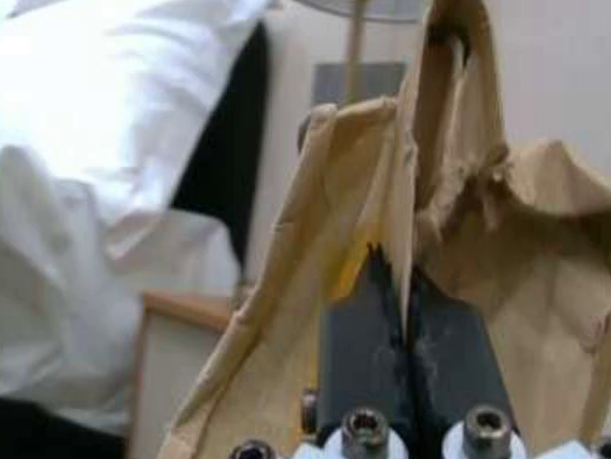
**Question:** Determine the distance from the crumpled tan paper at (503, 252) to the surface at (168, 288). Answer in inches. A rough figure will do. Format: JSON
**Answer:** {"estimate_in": 30}

